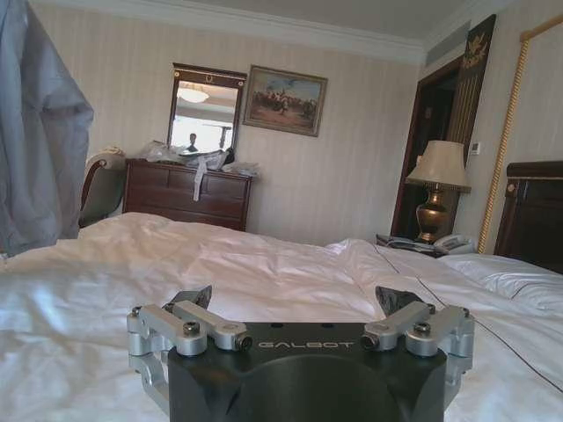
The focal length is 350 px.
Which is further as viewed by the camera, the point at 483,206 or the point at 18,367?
the point at 483,206

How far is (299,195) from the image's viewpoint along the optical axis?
374.3 centimetres

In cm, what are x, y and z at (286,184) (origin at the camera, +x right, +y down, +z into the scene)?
(9.6, -31.5, 372.3)

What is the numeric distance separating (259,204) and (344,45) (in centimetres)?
189.5

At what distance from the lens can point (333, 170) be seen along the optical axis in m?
3.724

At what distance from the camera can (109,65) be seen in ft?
11.514

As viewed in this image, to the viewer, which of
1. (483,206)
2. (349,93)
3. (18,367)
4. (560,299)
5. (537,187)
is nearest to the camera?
(18,367)

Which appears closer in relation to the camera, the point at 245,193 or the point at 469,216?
the point at 469,216

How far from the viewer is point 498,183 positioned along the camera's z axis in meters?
2.144

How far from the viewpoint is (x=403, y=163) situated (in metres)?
3.725

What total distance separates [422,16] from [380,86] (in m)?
0.744

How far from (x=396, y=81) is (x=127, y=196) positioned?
2965 millimetres

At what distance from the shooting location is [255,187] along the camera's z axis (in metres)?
3.715

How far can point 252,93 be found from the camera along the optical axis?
358.3 cm

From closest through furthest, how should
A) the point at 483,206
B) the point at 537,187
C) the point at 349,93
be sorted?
the point at 537,187 → the point at 483,206 → the point at 349,93

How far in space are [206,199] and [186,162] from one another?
0.401m

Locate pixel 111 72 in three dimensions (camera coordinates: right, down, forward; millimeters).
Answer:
(-1714, -1455, 3518)

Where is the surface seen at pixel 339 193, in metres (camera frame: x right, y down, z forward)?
(0.672, -0.212, 3.755)

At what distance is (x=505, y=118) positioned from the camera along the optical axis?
2.166 m

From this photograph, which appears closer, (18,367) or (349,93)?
(18,367)

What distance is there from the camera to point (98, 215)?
10.721ft

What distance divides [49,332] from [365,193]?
3.477m

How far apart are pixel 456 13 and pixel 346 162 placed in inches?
63.71
